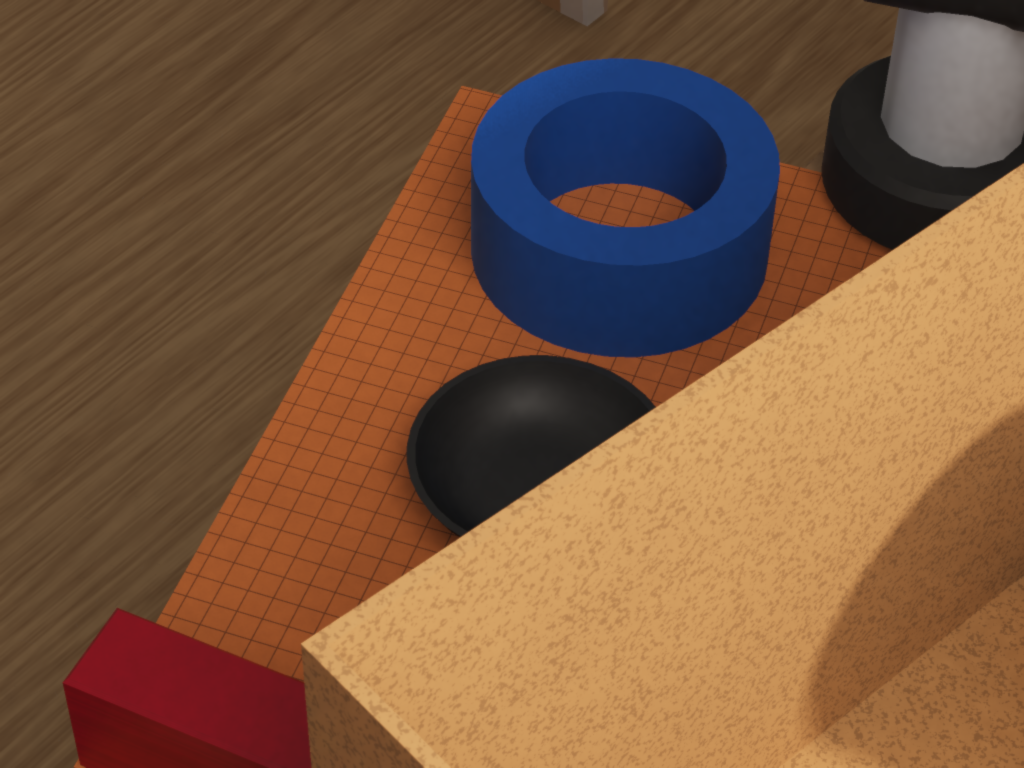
How far would I have to move to get from the surface at (561, 749) to the surface at (524, 722) in a straight line, in inches? Answer in a sentence. Answer: A string stretched from the surface at (561, 749) to the surface at (524, 722) would measure 1.2 in.
Estimate how far from the lens the surface at (514, 497) is. Report lengths in inches. Answer in a sentence. Answer: The distance between the lens and the surface at (514, 497) is 32.6 in.
Which has the larger depth value, the surface at (91, 226) or the surface at (561, 749)? Answer in a sentence. Answer: For the surface at (91, 226) versus the surface at (561, 749), the deeper object is the surface at (91, 226).
I want to know how far the surface at (21, 616) is from the camera. Report lengths in inches. Answer in a sentence. Answer: The camera is separated from the surface at (21, 616) by 72.4 in.
At what distance from the camera does the surface at (1, 365) appear, in inches? Answer in a sentence. Answer: Relative to the camera, the surface at (1, 365) sits at a depth of 79.6 in.
Depth reading at the surface at (524, 722), in inches? Answer in a sentence. Answer: The surface at (524, 722) is at a depth of 23.9 in.
How far does the surface at (988, 289) lie from the point of view of this shot, in inches? Answer in a sentence. Answer: The camera is separated from the surface at (988, 289) by 25.6 in.
Based on this photo, what's the distance between the surface at (988, 289) and the surface at (91, 226), in inches? Answer in a sentence. Answer: The Euclidean distance from the surface at (988, 289) to the surface at (91, 226) measures 62.2 in.
